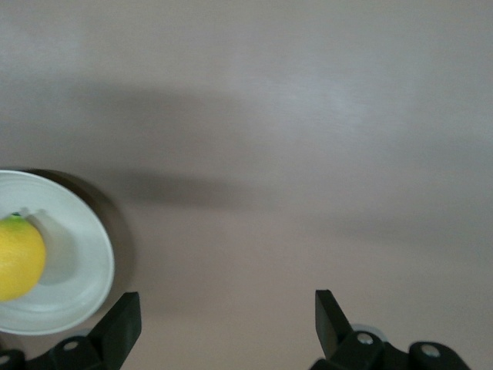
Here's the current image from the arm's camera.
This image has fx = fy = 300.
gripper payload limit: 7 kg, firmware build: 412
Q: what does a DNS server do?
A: It translates domain names into IP addresses so computers can find each other on a network.
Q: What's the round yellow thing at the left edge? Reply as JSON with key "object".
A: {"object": "lemon"}
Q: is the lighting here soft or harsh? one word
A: Soft
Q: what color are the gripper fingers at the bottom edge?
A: black
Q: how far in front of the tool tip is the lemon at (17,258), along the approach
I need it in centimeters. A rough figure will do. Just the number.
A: 12
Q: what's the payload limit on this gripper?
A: The gripper's payload limit is 7 kg.
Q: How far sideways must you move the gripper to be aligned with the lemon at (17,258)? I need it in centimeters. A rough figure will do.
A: left by 21
